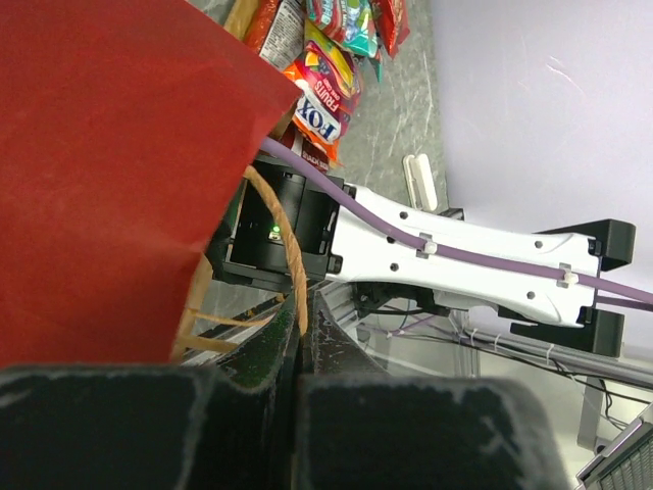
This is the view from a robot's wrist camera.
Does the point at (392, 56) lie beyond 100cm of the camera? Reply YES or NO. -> NO
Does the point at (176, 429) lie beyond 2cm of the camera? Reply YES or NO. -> YES
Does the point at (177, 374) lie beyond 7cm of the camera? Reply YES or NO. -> NO
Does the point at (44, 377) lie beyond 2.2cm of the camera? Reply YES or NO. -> YES
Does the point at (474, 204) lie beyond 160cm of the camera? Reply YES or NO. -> NO
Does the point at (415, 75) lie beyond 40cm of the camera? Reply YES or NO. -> YES
